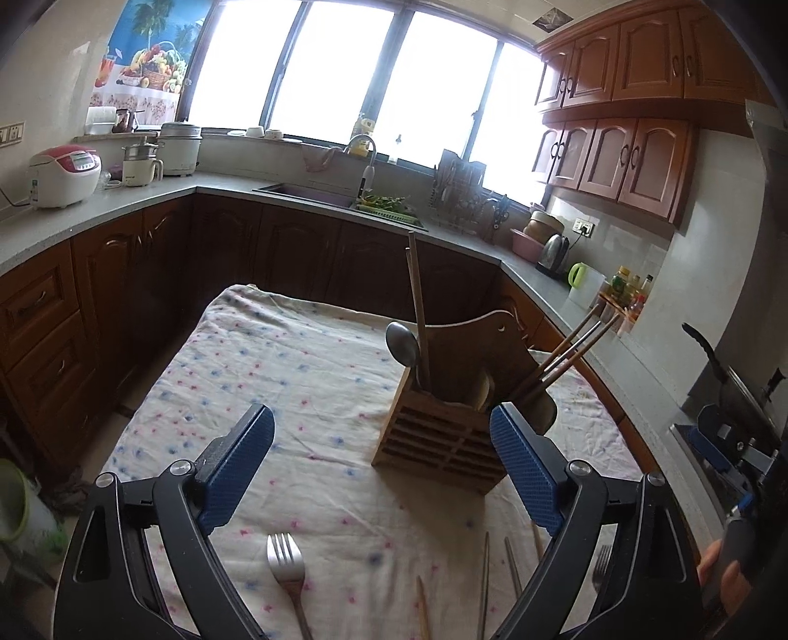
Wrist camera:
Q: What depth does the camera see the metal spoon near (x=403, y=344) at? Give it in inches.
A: 8.7 in
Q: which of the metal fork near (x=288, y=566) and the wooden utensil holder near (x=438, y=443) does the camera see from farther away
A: the wooden utensil holder
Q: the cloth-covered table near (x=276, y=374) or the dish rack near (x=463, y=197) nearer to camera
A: the cloth-covered table
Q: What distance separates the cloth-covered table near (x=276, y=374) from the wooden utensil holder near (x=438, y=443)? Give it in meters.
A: 0.225 m
